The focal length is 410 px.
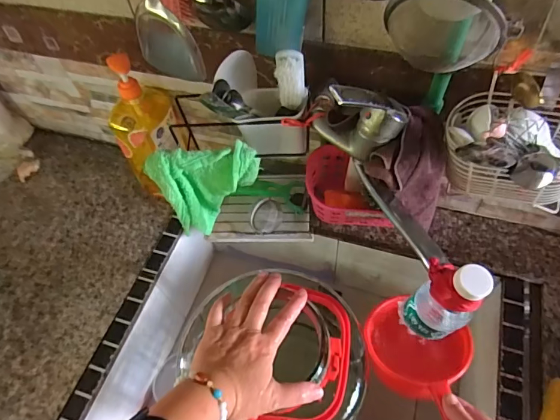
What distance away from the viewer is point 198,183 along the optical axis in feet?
1.91

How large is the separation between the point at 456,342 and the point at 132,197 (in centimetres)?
66.5

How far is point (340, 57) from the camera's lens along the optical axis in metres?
0.58

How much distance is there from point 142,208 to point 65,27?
1.156 ft

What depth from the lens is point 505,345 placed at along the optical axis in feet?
2.15

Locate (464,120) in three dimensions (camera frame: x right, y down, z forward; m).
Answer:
(0.238, -0.115, 0.526)

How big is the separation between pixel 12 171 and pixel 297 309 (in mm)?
781

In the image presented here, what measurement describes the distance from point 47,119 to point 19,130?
82 mm

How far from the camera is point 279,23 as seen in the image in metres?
0.51

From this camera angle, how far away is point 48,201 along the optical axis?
87.7 centimetres

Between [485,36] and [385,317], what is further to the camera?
[385,317]

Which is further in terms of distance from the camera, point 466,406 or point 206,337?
point 466,406

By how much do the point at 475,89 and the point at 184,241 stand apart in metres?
0.56

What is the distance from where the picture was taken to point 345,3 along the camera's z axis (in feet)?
1.70

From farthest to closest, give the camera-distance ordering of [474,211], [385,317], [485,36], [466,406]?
[474,211] > [385,317] > [466,406] > [485,36]

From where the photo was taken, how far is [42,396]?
641 millimetres

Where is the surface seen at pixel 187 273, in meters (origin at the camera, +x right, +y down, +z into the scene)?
(-0.195, 0.133, 0.859)

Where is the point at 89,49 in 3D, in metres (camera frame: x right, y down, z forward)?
(-0.341, -0.288, 0.734)

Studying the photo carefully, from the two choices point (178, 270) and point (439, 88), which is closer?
point (439, 88)

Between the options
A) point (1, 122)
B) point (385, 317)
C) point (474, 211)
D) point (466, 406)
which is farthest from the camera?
point (1, 122)

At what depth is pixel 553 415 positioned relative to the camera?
565 mm

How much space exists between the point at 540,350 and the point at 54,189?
977 mm

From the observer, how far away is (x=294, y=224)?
765mm
